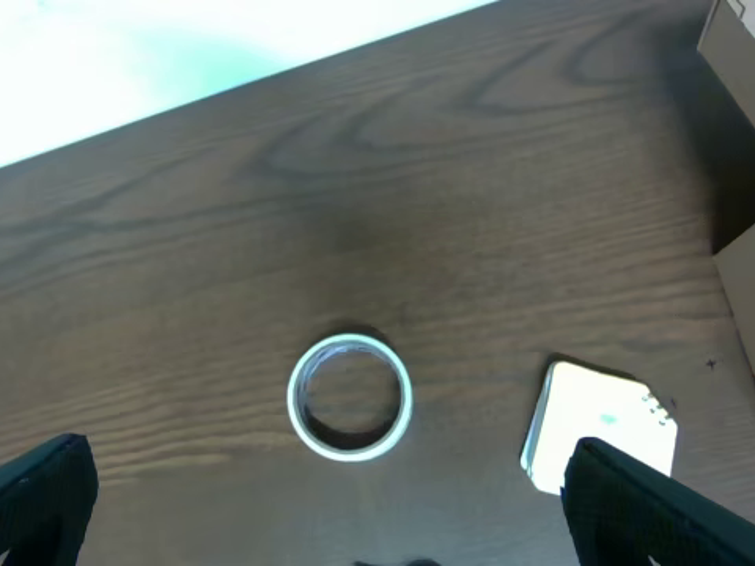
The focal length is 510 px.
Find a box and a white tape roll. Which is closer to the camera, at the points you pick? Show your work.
Box: at (752, 29), depth ≈ 31.1 cm
White tape roll: at (343, 343), depth ≈ 38.8 cm
Depths: 31.1 < 38.8
Answer: box
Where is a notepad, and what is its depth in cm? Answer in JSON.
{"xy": [601, 406], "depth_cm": 33.8}
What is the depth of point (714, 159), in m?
0.40
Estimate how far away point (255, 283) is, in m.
0.44
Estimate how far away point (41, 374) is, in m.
0.46
